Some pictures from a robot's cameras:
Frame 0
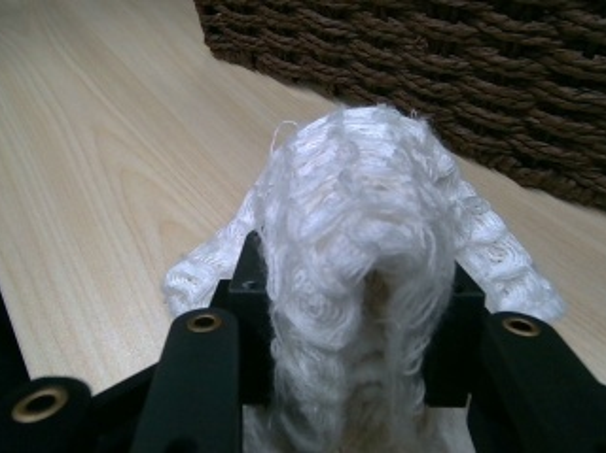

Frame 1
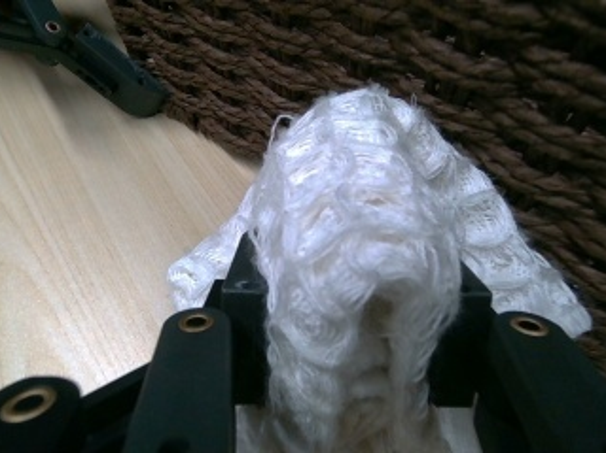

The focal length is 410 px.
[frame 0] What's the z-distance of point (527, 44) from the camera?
13.4 cm

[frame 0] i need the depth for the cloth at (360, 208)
7.0 cm

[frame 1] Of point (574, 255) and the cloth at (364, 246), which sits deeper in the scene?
point (574, 255)

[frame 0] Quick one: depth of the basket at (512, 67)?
14.2 cm

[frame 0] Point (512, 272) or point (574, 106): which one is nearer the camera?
point (512, 272)

